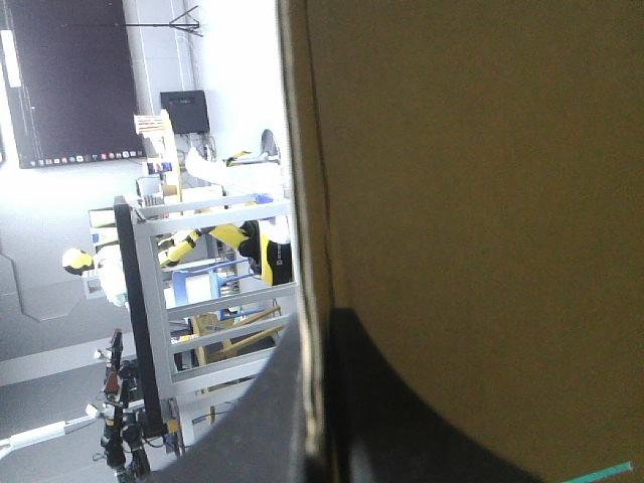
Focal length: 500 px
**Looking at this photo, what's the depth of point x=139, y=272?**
1495 millimeters.

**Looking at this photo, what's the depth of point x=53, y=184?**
5047 millimeters.

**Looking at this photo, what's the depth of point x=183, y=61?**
5316 millimeters.

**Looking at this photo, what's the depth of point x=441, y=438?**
67 millimeters.

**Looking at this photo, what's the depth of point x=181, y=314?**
2743 millimeters.

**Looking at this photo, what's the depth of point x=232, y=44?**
4276 millimeters.

